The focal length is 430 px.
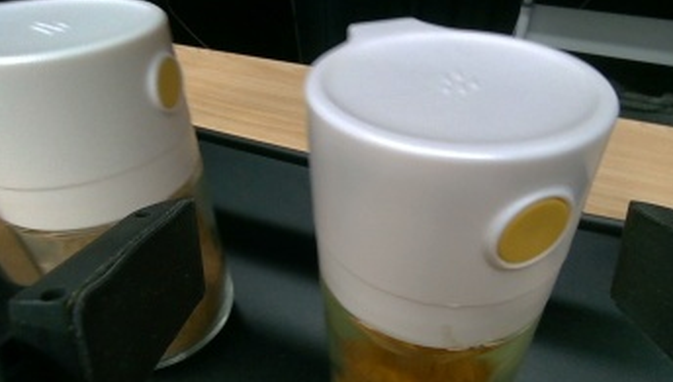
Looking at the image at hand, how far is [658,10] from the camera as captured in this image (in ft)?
4.704

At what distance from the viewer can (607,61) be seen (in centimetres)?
176.4

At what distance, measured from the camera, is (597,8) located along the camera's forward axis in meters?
1.546

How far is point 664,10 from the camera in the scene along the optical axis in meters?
1.423

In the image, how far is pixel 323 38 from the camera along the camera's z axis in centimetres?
156.6

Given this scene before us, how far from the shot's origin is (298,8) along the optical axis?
59.60 inches

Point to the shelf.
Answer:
[265,241]

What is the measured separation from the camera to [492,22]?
5.910ft

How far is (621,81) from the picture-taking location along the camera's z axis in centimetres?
176.9
